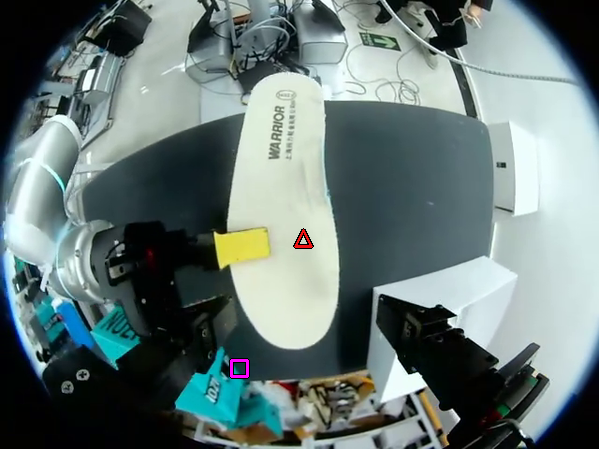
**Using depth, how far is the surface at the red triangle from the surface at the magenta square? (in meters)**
0.527

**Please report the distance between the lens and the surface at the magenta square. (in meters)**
0.444

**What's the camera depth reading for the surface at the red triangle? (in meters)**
0.145

